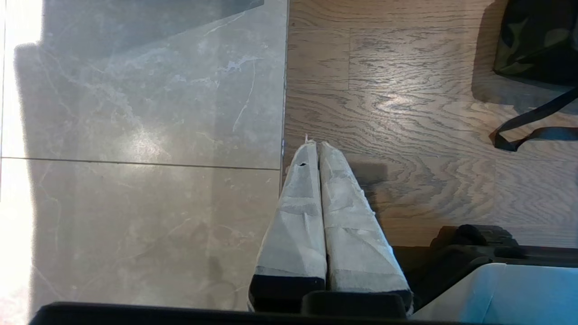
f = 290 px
Input: From where this photo was taken, how far away is the point at column 554, row 69, in centimeters? Digits only.
Output: 49.5
Input: How far does the point at column 495, row 168 sit from the point at column 104, row 77, in centimeters? Digits only.
Output: 83.9
Input: Tell me the distance between the point at column 554, row 69 and the point at column 537, row 194. I need it in centimeters. Digits only.
Output: 24.7
Input: How far does the camera sit from the point at column 47, row 193, in centimeters? Digits only.
Output: 62.3
Input: Please determine how far apart the point at column 191, row 203 and the point at column 47, row 193 are. I need it in centimeters. Digits only.
Output: 32.9
Input: The point at column 537, row 194 is how far from the camera, in centimeters? Digits only.
Output: 58.8
Input: Range to the point at column 191, row 203, in centimeters? Digits only.
Output: 60.0
